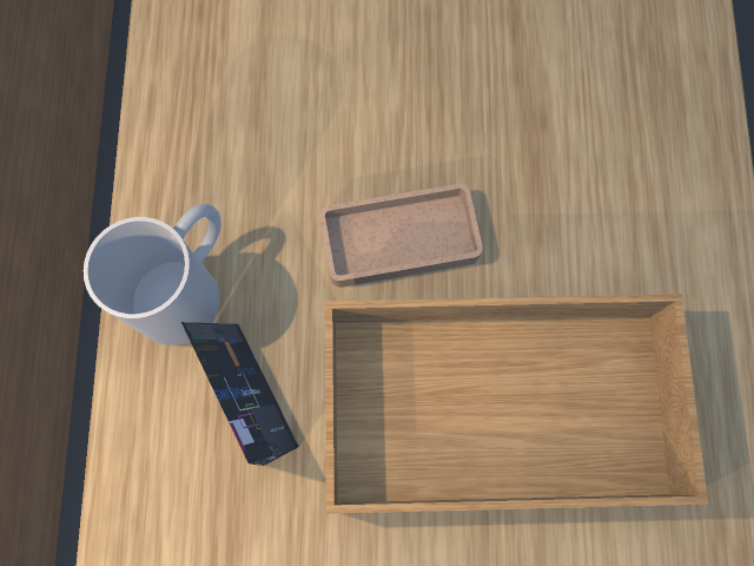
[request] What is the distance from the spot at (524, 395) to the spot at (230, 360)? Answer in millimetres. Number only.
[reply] 232
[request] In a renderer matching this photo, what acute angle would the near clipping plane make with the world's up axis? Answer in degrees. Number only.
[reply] 76
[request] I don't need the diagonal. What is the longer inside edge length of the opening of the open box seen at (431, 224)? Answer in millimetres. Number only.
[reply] 117
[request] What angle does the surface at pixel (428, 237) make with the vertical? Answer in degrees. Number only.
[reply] 90
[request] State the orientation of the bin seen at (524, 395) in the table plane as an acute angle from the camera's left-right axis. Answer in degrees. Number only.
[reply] 1
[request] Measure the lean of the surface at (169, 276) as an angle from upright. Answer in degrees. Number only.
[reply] 90
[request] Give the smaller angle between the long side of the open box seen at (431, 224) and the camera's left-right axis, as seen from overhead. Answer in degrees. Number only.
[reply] 10
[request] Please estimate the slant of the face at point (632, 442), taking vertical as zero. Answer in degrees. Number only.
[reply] 90
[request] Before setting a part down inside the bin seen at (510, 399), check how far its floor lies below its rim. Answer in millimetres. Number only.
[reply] 54
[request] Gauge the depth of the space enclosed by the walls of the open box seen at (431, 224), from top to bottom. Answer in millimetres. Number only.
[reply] 17
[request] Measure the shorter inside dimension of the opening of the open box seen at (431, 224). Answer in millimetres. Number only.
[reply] 56
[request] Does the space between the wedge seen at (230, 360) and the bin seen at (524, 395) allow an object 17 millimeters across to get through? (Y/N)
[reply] Y
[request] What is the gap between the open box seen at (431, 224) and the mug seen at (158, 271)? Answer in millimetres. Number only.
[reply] 80
